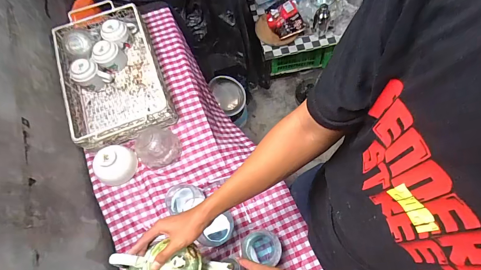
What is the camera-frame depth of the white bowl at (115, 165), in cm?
72.7
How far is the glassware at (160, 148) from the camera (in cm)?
74.2
